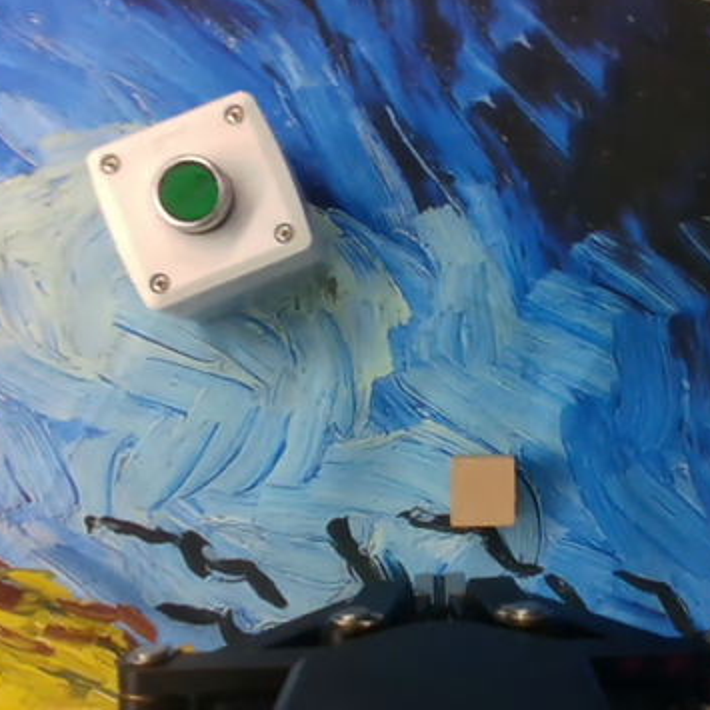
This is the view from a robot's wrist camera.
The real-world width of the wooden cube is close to 3 cm.
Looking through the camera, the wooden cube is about 39 cm away.
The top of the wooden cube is 3 cm above the table.
